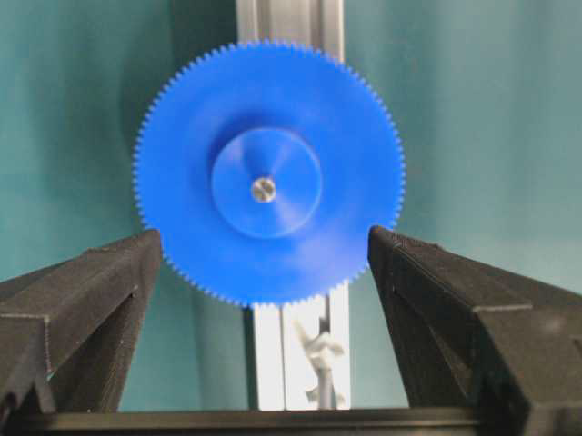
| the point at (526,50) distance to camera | 0.35 m. |
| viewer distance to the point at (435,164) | 0.37 m. |
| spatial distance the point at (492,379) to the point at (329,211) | 0.24 m. |
